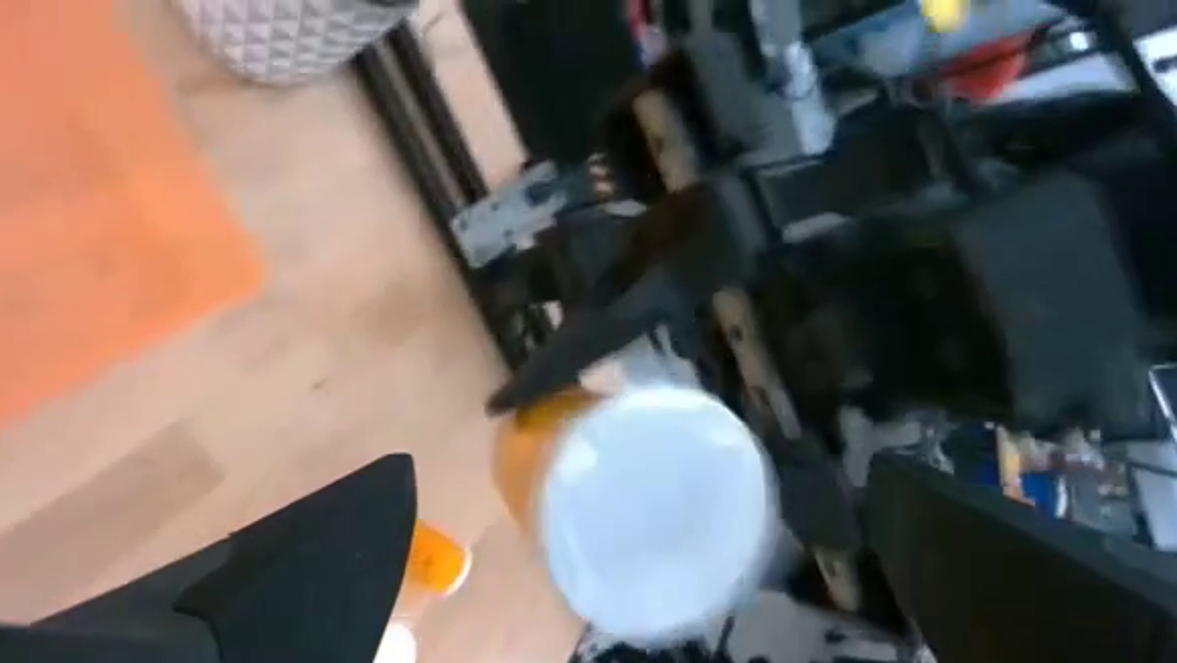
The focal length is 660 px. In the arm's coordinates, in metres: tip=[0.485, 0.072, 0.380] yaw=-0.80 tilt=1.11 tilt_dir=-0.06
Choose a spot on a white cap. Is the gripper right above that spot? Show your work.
White cap: pixel (655, 507)
Going straight down, the gripper lands at: (623, 487)
Offset right in the image ≈ 0.007 m
Offset up in the image ≈ -0.003 m
Image right, in the arm's axes = (cos(yaw), sin(yaw)) = (cos(-0.80), sin(-0.80)) = (0.697, -0.717)
Image up, in the arm's axes = (-sin(yaw), cos(yaw)) = (0.717, 0.697)
Move = offset right × image right + offset up × image up = 0.007 × (0.697, -0.717) + (-0.003) × (0.717, 0.697) = (0.003, -0.007) m
Target = tip + move = (0.485, 0.072) + (0.003, -0.007) = (0.488, 0.065) m
Length of the move = √(0.003² + (-0.007)²) = 0.008 m
Lined up (within 0.02 m)? 0.008 < 0.02, so yes
